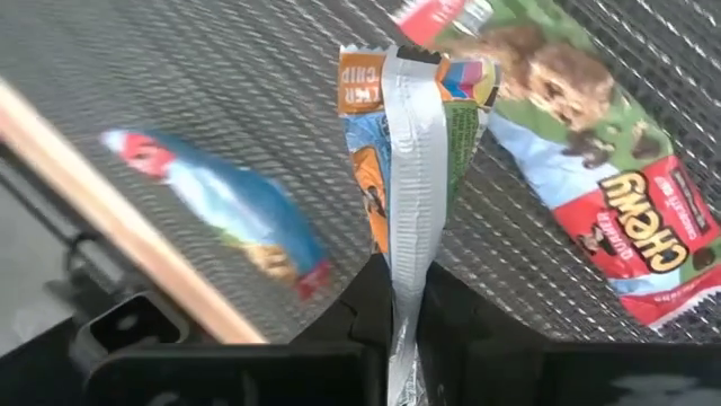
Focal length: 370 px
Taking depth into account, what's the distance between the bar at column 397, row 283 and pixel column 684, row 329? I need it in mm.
126 mm.
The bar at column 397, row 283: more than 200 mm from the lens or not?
No.
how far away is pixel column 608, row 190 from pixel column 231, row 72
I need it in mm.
164 mm.
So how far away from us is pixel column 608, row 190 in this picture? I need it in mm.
118 mm.
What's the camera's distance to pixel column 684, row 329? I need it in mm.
137 mm.
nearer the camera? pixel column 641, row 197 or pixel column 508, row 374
Pixel column 508, row 374.
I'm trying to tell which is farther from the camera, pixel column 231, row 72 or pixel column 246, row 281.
Pixel column 246, row 281.
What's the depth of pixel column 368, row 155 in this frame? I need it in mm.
89 mm.
